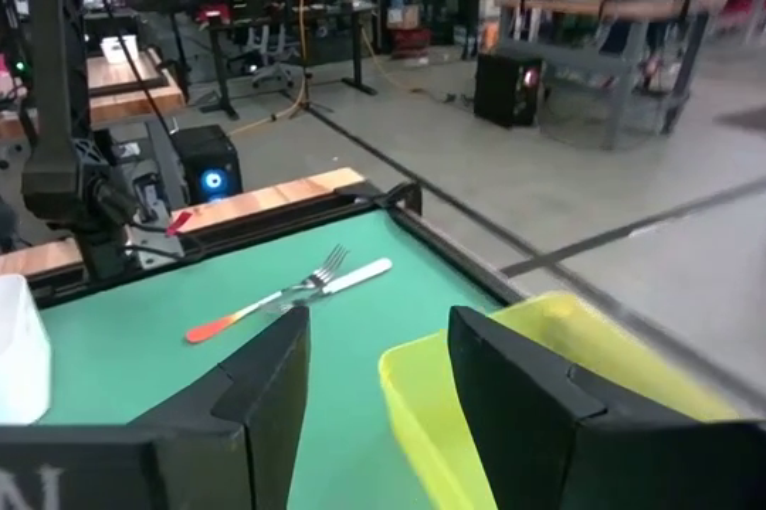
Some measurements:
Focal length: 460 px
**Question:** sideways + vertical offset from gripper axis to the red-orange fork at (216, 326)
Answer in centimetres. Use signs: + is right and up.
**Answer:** -14.9, -19.0

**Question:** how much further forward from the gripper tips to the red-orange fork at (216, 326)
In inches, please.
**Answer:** 13.1

